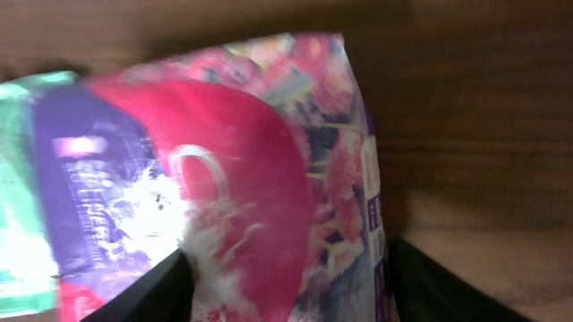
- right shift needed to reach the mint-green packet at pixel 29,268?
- nope
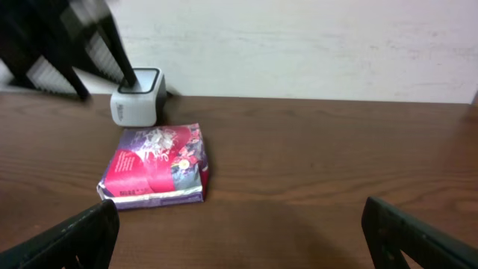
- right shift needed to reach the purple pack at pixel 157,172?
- nope
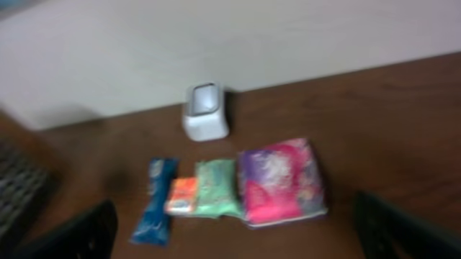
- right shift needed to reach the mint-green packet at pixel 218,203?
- nope
